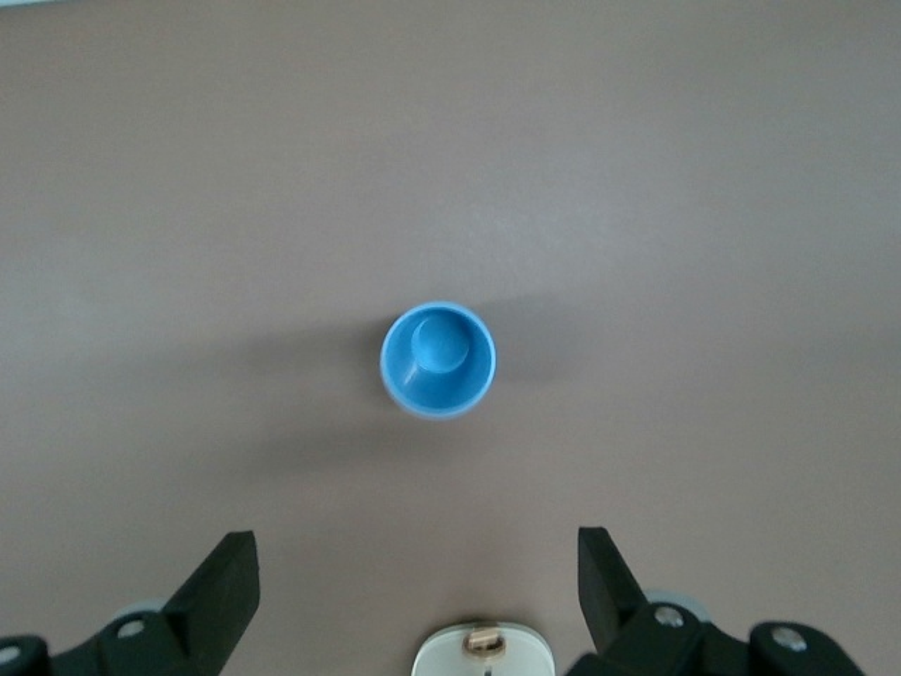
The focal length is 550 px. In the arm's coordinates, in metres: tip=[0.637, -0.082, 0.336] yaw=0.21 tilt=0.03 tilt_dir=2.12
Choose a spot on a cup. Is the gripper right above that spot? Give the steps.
Cup: at (438, 359)
Going straight down, the gripper lands at: (441, 379)
Gap right in the picture ≈ -0.003 m
Gap up in the picture ≈ 0.015 m
Picture right, in the arm's axes = (cos(yaw), sin(yaw)) = (cos(0.21), sin(0.21)) = (0.978, 0.208)
Picture up, in the arm's axes = (-sin(yaw), cos(yaw)) = (-0.208, 0.978)
Move = gap right × picture right + gap up × picture up = -0.003 × (0.978, 0.208) + 0.015 × (-0.208, 0.978) = (-0.006, 0.014) m
Goal = tip + move = (0.637, -0.082) + (-0.006, 0.014) = (0.631, -0.068) m
Distance to move = √((-0.006)² + 0.014²) = 0.015 m
Lined up (within 0.02 m)? 0.015 < 0.02, so yes
